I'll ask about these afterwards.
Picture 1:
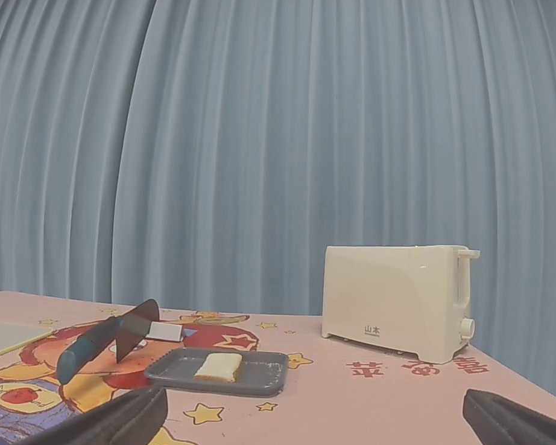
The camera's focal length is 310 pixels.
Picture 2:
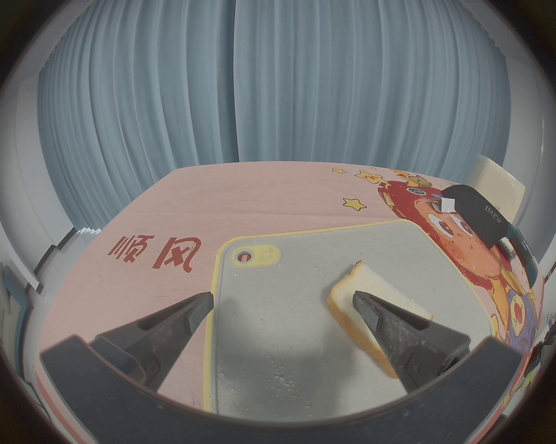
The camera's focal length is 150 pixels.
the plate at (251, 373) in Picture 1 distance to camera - 345 mm
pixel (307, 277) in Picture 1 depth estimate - 1174 mm
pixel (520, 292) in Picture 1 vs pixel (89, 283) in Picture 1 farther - Pixel (89, 283) in Picture 1
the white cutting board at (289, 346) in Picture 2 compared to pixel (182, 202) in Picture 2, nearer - The white cutting board at (289, 346) in Picture 2
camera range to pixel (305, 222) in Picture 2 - 178 mm
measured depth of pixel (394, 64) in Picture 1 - 1218 mm
